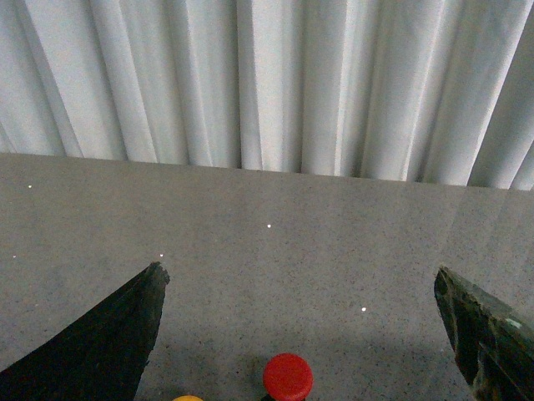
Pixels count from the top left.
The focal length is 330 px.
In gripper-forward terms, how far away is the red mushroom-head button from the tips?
7.1 centimetres in the pointing direction.
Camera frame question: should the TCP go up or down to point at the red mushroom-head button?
Needs to go down.
